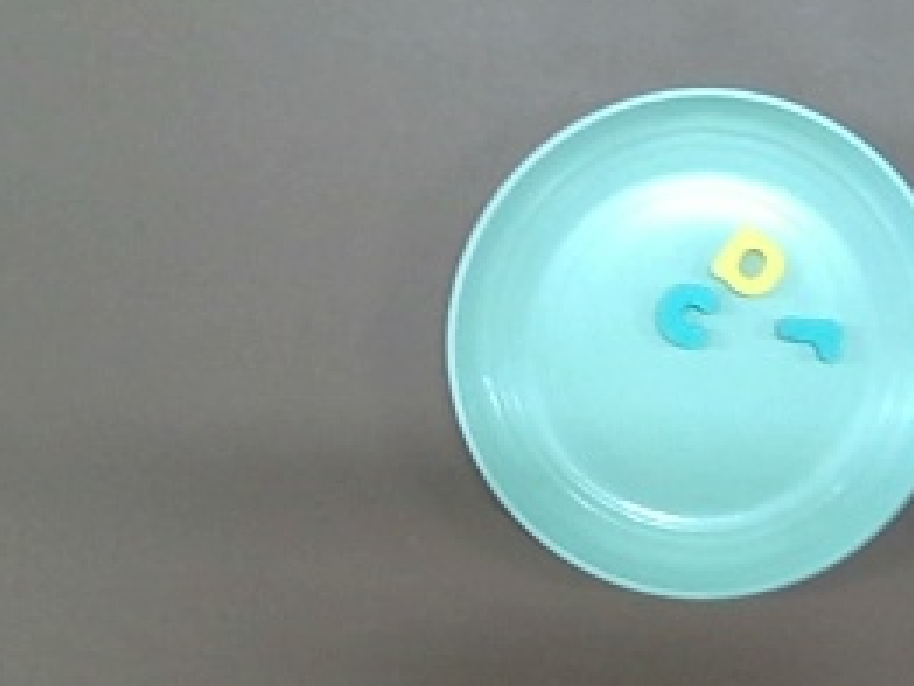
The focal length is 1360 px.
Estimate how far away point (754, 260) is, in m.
0.533
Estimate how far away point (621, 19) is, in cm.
52.4
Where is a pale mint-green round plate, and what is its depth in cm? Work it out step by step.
Location: (702, 432)
Opposite edges: (705, 92), (705, 596)
Size in pixels = 596 − 92 = 504 px
Real size ≈ 19.5 cm
Distance from the camera = focal length × real size / size in pixels = 1360 × 19.5 / 504 = 52.6 cm
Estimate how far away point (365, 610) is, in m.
0.563
